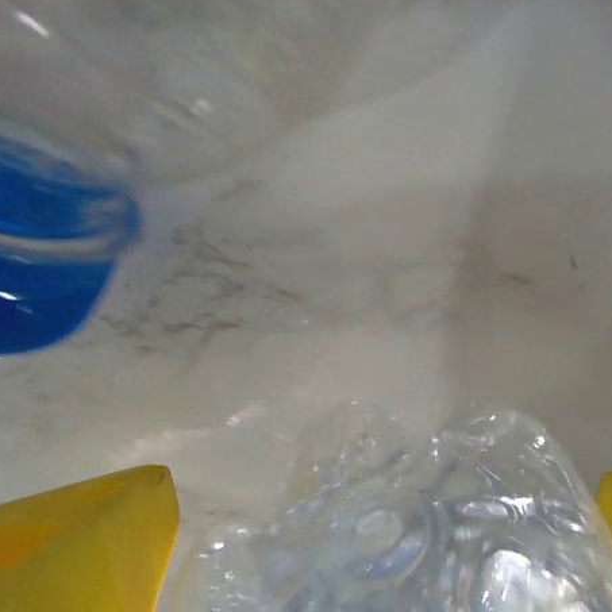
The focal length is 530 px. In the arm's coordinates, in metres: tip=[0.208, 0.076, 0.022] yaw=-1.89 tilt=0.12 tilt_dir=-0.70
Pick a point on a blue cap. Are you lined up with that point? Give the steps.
Blue cap: at (12, 300)
Where the gripper would land: (383, 444)
Offset right in the picture ≈ -0.049 m
Offset up in the picture ≈ 0.042 m
Picture right, in the arm's axes = (cos(yaw), sin(yaw)) = (cos(-1.89), sin(-1.89)) = (-0.314, -0.949)
Picture up, in the arm's axes = (-sin(yaw), cos(yaw)) = (0.949, -0.314)
Move = offset right × picture right + offset up × picture up = -0.049 × (-0.314, -0.949) + 0.042 × (0.949, -0.314) = (0.055, 0.033) m
Goal = tip + move = (0.208, 0.076) + (0.055, 0.033) = (0.263, 0.109) m
Distance to move = √(0.055² + 0.033²) = 0.064 m
Lined up (within 0.02 m)? 0.064 ≥ 0.02, so no
